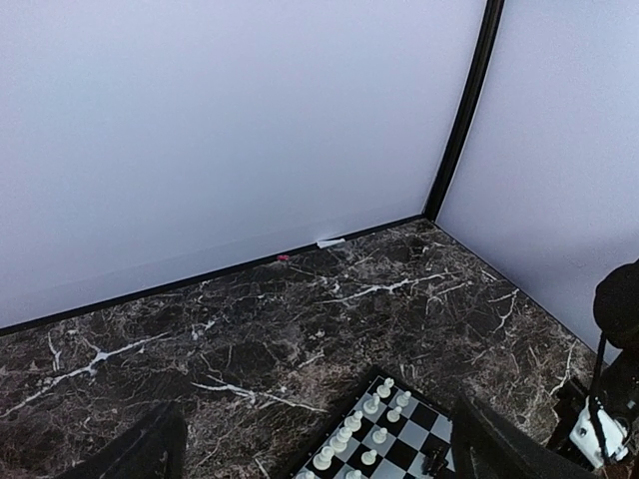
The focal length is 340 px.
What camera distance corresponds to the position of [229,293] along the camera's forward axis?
0.52 metres

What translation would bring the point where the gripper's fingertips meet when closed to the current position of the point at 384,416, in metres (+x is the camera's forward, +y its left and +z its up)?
(0.274, -0.086, -0.155)

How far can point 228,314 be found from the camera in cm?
48.3

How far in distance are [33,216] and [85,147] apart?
0.385 ft

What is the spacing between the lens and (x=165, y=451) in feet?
0.25

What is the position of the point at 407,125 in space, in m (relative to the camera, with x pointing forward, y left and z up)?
(0.661, -0.200, 0.238)

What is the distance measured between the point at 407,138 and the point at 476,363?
465 millimetres

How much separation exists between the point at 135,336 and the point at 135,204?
183 mm

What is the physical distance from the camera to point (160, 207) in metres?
0.46

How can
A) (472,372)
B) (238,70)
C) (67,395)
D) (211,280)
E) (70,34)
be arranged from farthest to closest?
(211,280)
(472,372)
(238,70)
(67,395)
(70,34)

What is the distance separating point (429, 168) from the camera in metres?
0.80

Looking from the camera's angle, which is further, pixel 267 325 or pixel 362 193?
pixel 362 193

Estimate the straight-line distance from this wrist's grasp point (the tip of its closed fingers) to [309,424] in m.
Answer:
0.32

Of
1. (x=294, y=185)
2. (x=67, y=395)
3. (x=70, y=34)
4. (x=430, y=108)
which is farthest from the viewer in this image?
(x=430, y=108)

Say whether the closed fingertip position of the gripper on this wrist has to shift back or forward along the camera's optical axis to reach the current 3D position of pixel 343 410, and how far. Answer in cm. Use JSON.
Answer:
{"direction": "forward", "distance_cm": 27.6}

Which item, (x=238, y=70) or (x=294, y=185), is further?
(x=294, y=185)

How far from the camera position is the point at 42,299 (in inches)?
15.90

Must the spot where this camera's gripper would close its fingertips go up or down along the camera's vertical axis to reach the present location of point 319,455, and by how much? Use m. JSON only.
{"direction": "down", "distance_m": 0.170}

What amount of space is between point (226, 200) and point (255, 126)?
0.12m

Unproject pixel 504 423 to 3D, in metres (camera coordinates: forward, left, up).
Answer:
(0.069, -0.049, -0.046)

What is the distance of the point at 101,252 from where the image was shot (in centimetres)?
43.4

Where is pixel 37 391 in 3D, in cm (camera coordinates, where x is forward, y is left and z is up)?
(30.6, 34.4, -19.0)

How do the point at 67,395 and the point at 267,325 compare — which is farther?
the point at 267,325

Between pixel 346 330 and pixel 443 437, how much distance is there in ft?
0.69

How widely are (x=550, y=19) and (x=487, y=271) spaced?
1.900ft

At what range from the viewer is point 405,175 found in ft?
2.47

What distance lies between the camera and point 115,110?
0.35 metres
